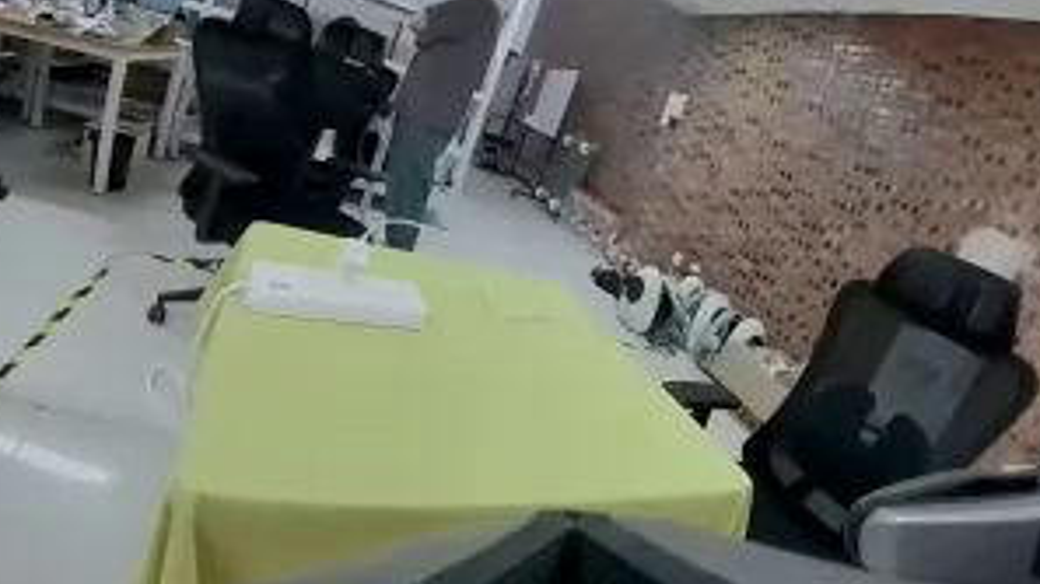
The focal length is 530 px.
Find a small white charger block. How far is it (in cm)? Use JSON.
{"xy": [330, 295], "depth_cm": 61.0}
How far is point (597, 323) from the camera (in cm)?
95.3
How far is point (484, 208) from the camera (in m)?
4.844
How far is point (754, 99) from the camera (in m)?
3.668
